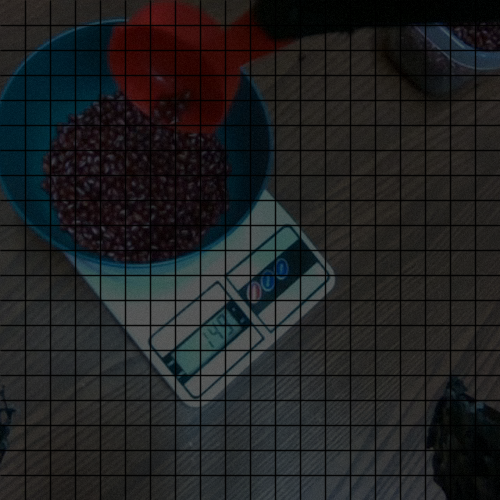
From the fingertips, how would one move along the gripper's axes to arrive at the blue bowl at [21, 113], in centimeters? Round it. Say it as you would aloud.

left by thirteen centimetres, up by three centimetres and forward by twenty-two centimetres

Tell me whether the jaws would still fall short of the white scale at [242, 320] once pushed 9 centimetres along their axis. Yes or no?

yes

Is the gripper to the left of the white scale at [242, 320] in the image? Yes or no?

yes

